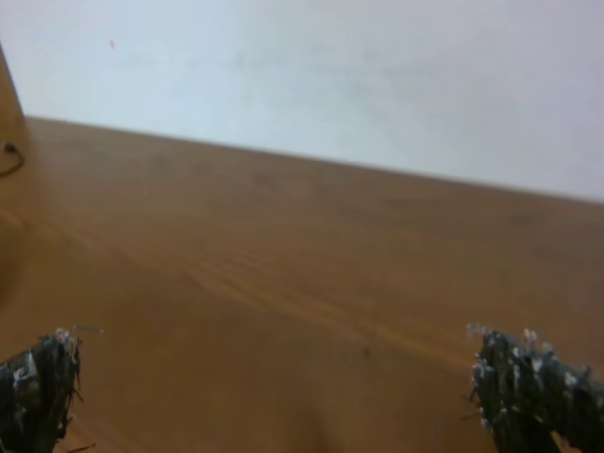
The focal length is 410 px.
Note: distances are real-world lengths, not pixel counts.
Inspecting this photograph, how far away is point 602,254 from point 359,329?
0.282 metres

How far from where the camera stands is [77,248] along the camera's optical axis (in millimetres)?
436

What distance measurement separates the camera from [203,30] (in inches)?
25.12

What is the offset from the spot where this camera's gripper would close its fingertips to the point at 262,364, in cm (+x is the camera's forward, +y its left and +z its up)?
(21.4, 2.1, -7.0)

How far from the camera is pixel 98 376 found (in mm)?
292

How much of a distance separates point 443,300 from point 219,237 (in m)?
0.242

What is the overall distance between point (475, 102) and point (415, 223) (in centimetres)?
18.5

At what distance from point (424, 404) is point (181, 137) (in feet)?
2.081

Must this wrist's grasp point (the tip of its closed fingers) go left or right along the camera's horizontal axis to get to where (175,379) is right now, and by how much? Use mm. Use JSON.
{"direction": "left", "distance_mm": 84}

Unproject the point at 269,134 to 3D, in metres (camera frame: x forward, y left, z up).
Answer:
(0.679, 0.055, 0.154)

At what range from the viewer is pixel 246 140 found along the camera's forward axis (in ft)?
2.305

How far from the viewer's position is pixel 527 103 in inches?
20.50

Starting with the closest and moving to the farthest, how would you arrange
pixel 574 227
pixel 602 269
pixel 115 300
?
pixel 115 300, pixel 602 269, pixel 574 227

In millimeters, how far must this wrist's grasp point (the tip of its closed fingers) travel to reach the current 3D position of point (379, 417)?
211

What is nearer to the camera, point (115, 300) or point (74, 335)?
point (74, 335)

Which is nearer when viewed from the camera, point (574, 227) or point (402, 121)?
point (574, 227)

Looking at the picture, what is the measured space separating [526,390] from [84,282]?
0.402m

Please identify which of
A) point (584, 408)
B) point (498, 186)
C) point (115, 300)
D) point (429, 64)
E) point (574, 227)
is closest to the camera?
point (584, 408)

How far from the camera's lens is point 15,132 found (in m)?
0.797

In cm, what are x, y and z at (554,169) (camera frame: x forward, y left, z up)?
(54.4, -31.7, 7.3)

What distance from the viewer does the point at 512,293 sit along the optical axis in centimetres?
38.8

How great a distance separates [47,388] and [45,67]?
960mm

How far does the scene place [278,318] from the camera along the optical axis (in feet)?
1.151

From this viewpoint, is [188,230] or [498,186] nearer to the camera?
[188,230]

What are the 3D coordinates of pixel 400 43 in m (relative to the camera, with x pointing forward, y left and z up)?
(0.542, -0.127, 0.239)

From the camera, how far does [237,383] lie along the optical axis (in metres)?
0.293

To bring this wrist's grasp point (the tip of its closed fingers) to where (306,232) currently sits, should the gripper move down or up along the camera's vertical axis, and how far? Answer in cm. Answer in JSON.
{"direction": "up", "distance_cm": 2.8}
